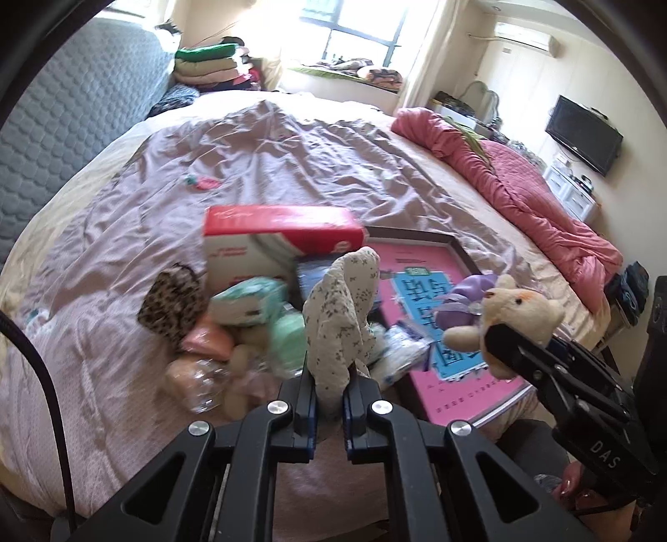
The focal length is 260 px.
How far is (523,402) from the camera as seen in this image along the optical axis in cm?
28.3

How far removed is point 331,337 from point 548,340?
0.122 m

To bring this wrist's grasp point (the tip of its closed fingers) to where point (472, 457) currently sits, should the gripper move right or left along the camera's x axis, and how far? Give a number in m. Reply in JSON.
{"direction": "right", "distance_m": 0.038}

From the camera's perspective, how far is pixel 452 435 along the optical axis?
62 mm

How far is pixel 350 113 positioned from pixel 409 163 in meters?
0.787

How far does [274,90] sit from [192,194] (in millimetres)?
2267

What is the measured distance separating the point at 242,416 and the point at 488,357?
192mm

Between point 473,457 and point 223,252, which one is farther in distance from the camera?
point 223,252

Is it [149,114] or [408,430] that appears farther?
[149,114]

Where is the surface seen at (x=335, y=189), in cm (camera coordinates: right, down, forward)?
(0.9, -21.5, 50.9)

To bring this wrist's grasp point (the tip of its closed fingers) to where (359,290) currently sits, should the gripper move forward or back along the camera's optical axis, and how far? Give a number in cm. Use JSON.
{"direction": "back", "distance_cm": 1.8}

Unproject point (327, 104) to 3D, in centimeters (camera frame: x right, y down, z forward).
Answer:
(-2.2, -111.5, 122.5)

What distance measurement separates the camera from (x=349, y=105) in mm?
1387

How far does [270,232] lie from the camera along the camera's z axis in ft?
0.809

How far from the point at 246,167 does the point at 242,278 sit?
13.64 inches

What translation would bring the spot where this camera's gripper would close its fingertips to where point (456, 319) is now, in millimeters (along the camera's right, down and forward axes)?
(87, -15, 32)

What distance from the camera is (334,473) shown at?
18.3 centimetres

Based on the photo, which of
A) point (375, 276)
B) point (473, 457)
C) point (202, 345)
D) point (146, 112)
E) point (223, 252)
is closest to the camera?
point (473, 457)

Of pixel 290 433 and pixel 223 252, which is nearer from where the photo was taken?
pixel 290 433

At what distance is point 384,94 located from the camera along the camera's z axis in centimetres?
237.1

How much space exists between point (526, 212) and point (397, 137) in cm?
69.3

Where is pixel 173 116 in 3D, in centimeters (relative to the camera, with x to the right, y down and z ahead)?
(-62.9, -69.8, 69.7)

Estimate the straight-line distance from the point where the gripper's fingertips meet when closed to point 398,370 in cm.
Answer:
10.2

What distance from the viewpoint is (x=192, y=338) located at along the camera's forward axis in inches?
7.58

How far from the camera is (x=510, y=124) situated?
6.076 ft

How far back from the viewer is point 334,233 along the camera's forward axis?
271mm

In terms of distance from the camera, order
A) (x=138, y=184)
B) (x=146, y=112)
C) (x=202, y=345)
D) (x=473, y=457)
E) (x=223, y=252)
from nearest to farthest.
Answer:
1. (x=473, y=457)
2. (x=202, y=345)
3. (x=223, y=252)
4. (x=138, y=184)
5. (x=146, y=112)
